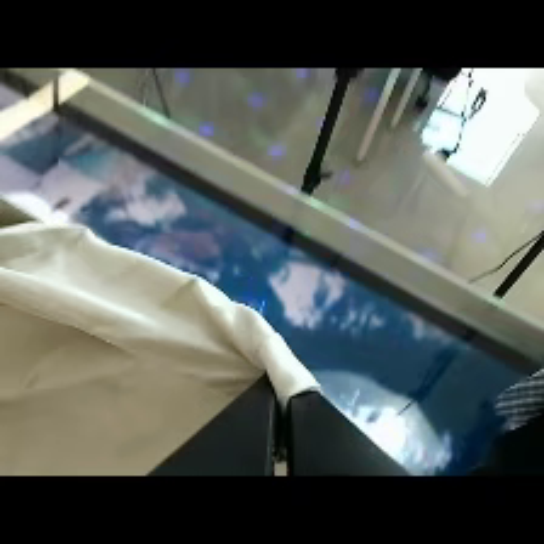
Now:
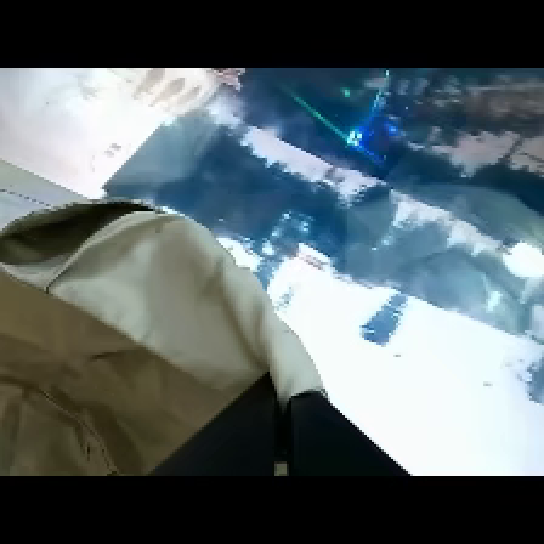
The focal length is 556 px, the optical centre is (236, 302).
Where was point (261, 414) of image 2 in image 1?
on the gripper
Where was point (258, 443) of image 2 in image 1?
on the gripper
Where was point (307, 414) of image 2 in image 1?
on the gripper
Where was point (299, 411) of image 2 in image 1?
on the gripper
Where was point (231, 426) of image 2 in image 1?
on the gripper
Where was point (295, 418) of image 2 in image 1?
on the gripper
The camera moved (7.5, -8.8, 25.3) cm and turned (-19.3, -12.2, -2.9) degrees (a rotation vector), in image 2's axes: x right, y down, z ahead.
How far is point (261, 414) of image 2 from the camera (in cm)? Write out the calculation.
Same point in image 1: it moves with the camera, so can't triangulate
Depth ≈ 13.1 cm
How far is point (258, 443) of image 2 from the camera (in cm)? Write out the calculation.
Same point in image 1: it moves with the camera, so can't triangulate
Depth ≈ 11.6 cm
